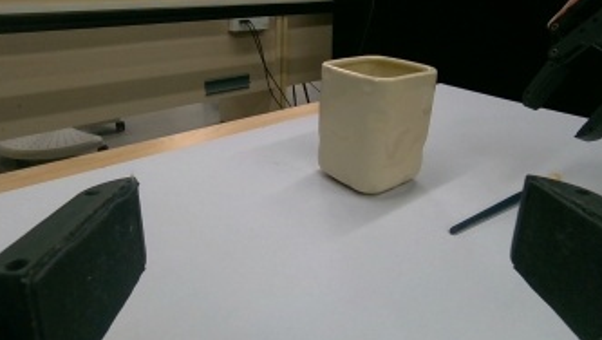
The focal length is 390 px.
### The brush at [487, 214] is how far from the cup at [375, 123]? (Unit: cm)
about 12.2 cm

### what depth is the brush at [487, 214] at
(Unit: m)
about 0.334 m

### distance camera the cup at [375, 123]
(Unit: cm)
about 31.9 cm

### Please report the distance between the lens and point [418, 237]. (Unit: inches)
about 11.9 in

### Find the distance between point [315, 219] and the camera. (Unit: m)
about 0.321 m

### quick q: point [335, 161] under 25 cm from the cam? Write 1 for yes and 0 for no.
0

